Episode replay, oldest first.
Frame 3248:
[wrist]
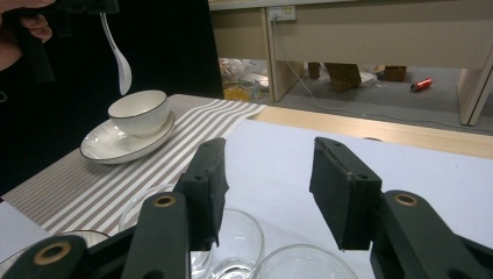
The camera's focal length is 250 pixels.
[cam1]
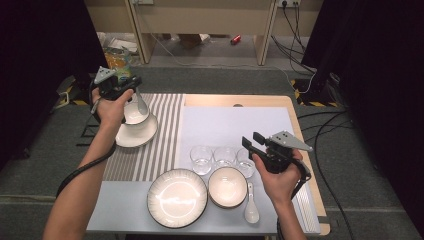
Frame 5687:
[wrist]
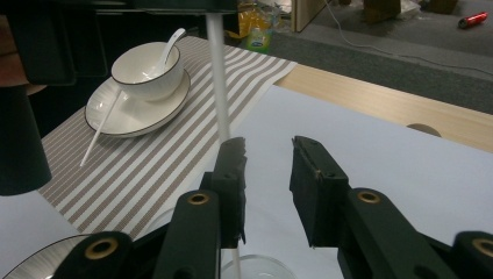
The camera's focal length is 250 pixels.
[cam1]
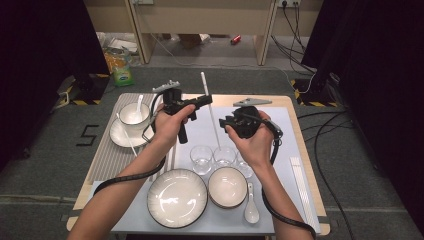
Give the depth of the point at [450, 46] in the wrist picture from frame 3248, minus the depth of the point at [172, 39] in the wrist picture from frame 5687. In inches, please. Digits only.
33.5
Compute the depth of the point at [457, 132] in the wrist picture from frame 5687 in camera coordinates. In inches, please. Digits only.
14.1
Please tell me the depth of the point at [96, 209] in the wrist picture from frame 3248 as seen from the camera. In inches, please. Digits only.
14.7
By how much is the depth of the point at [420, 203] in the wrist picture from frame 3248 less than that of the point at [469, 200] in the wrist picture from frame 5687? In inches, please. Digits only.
8.5
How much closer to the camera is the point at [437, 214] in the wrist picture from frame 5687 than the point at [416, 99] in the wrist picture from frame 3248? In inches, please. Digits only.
58.2
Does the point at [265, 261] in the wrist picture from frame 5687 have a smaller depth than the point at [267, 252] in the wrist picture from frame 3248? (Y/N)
Y
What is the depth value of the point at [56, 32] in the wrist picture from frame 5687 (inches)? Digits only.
4.8
